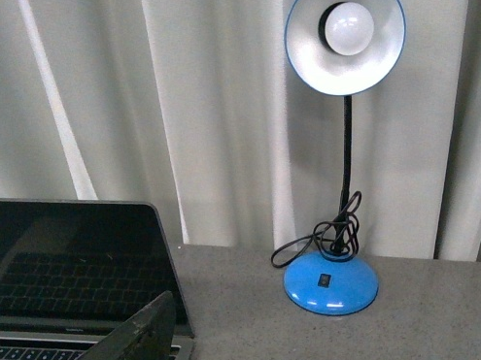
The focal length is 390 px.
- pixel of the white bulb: (345,29)
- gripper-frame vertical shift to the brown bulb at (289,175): No brown bulb in view
